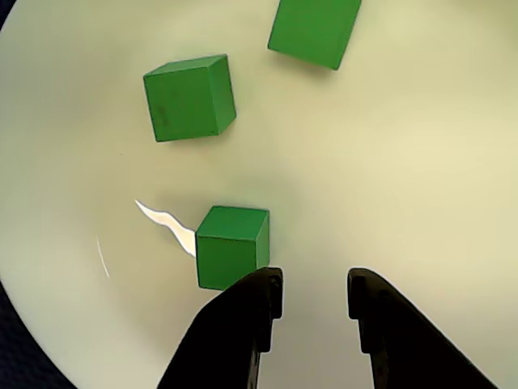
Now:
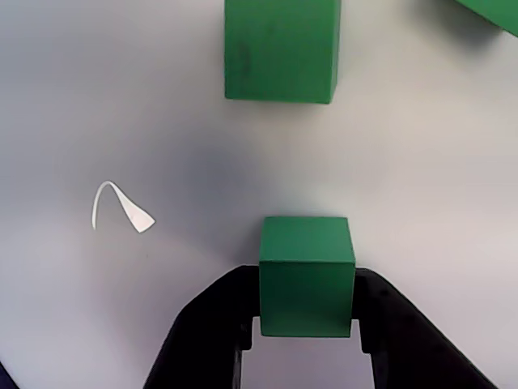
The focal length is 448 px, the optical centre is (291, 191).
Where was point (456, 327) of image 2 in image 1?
[387, 274]
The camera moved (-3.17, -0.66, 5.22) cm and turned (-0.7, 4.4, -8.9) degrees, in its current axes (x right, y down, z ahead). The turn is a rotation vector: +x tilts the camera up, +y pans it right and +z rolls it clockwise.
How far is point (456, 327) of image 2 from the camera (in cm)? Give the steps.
In image 1: (387, 274)
Lens distortion: too large to triangulate
Depth by eye ≈ 12.5 cm
